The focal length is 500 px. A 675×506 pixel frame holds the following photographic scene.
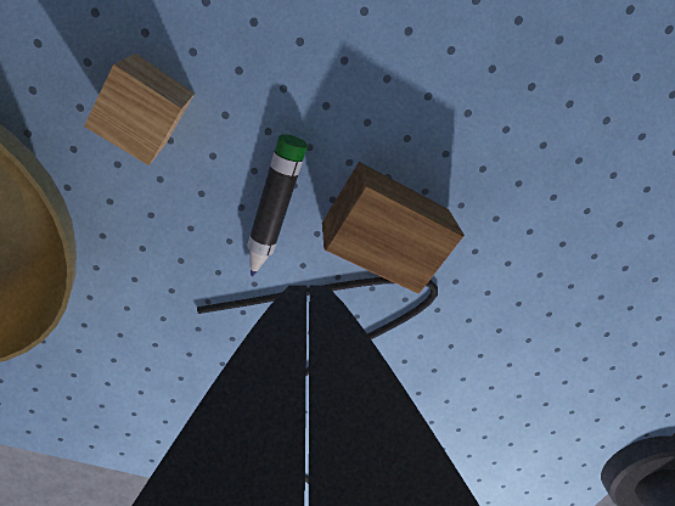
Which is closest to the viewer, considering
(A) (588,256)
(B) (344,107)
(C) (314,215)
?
(B) (344,107)

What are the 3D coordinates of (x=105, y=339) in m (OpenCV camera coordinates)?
(-0.185, 0.069, 0.383)

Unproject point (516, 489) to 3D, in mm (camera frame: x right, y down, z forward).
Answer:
(178, 237, 504)

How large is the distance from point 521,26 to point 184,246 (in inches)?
9.95

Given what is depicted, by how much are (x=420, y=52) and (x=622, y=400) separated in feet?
1.160

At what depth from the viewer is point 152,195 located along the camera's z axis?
32.7cm

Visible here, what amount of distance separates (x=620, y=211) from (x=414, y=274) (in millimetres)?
156

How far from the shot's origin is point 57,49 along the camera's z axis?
11.02 inches

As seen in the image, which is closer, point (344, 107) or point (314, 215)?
point (344, 107)

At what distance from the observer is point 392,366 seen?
1.359 ft

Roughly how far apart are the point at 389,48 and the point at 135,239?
0.687ft

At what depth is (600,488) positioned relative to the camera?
0.510 meters

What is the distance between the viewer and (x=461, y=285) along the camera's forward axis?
378 millimetres

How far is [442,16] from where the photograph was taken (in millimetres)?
287

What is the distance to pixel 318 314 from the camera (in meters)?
0.138

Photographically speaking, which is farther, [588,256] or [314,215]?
[588,256]

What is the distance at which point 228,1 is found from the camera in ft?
0.902
